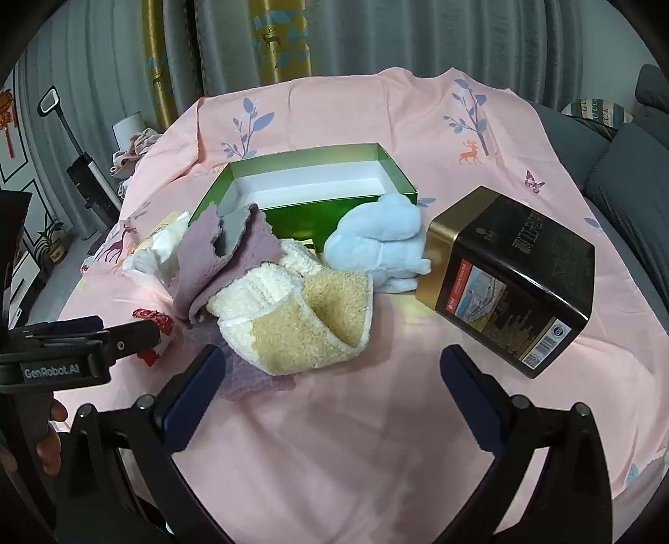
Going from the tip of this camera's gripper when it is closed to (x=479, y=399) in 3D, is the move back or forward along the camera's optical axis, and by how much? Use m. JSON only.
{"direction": "back", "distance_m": 0.058}

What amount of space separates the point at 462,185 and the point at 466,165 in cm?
9.4

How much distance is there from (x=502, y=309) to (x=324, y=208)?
0.639ft

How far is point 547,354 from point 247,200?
1.529 ft

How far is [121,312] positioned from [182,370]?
0.16 meters

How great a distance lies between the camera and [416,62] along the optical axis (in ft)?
2.33

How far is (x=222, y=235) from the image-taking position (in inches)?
7.95

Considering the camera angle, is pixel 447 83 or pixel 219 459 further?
pixel 447 83

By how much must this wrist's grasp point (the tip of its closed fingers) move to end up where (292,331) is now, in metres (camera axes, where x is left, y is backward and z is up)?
(0.024, -0.003, 0.006)

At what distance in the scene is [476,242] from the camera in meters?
0.16

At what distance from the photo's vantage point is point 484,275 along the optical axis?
162 mm

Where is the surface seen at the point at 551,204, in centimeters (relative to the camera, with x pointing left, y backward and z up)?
(-43.7, -36.9, 14.2)

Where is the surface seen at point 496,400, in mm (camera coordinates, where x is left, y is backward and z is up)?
(-52, -65, -41)

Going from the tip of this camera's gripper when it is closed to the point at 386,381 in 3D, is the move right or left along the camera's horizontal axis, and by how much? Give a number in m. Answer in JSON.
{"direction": "right", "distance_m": 0.039}

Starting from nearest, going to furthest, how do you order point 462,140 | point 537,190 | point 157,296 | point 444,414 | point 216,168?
point 444,414, point 157,296, point 537,190, point 462,140, point 216,168

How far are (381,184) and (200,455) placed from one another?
1.464ft

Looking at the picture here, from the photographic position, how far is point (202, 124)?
0.56m

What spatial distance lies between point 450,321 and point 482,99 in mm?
581

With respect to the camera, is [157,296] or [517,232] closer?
[517,232]

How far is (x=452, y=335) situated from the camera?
8.28 inches

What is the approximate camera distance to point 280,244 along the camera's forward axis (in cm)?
20.8

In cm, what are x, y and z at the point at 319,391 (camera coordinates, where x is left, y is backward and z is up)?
(1.3, -18.6, -9.1)

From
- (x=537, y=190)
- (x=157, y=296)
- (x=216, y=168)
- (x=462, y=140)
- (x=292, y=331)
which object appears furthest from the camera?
(x=216, y=168)

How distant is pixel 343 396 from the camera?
0.596 feet

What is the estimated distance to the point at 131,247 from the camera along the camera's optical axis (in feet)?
1.09

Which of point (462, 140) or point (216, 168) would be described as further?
point (216, 168)

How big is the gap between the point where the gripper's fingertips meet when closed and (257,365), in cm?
5.7
